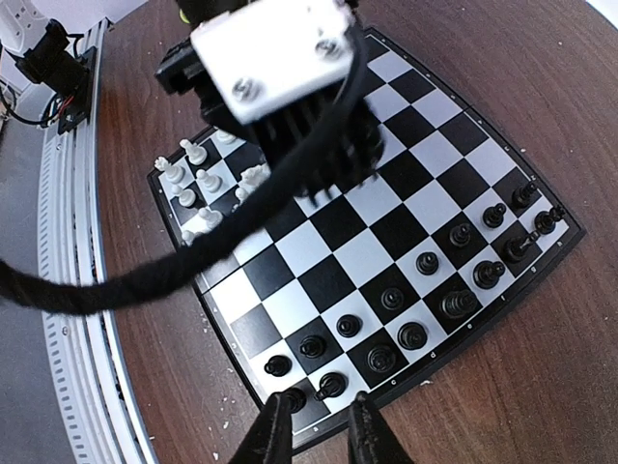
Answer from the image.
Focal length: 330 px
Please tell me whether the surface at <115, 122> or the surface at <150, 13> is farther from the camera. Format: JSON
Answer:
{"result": "surface at <150, 13>"}
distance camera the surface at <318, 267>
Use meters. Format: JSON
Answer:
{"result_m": 0.233}
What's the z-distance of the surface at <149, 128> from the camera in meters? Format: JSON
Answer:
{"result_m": 0.340}
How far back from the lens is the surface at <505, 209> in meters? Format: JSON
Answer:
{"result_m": 0.196}
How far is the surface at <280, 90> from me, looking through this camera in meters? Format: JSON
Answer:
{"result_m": 0.081}
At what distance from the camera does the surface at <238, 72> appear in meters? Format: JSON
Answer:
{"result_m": 0.088}
